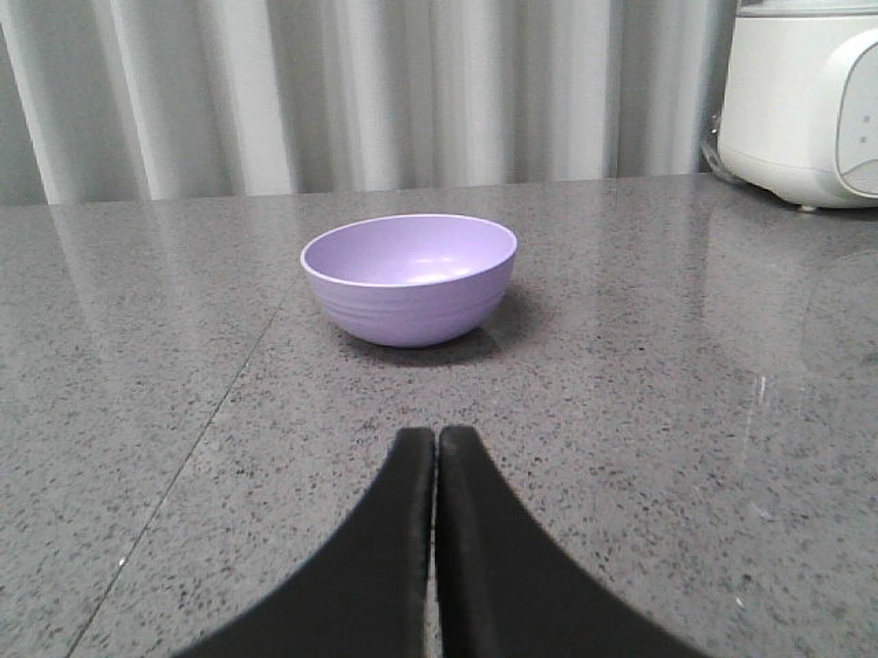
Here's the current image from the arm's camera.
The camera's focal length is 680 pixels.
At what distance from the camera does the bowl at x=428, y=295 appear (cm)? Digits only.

36.0

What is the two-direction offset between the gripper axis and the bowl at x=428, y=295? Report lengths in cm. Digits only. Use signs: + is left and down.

[0.3, 5.3]

